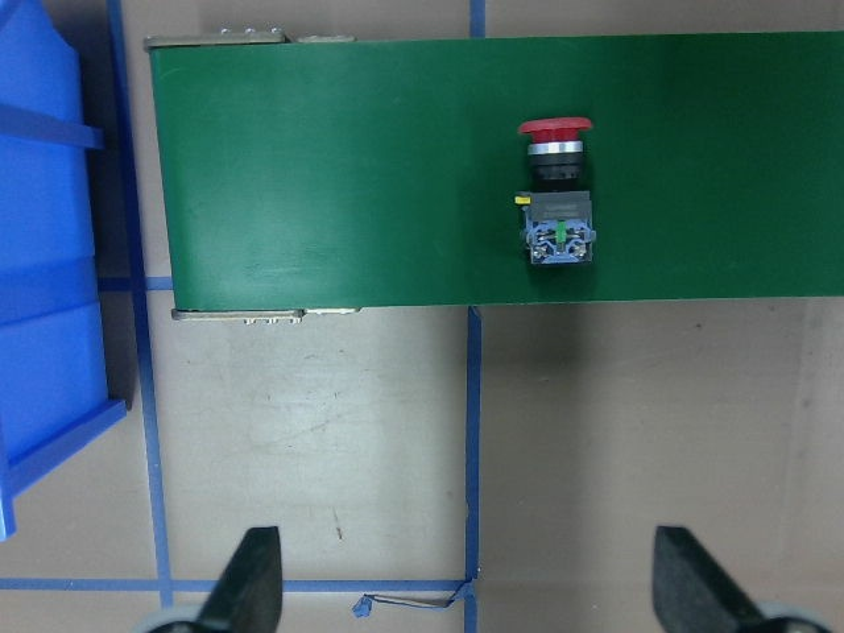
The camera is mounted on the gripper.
The blue bin at column 57, row 408 lies ahead of the gripper tips, along the gripper axis, by 8.6 inches.
I need to move sideways to line up with the blue bin at column 57, row 408, and the move is 9.6 inches left.
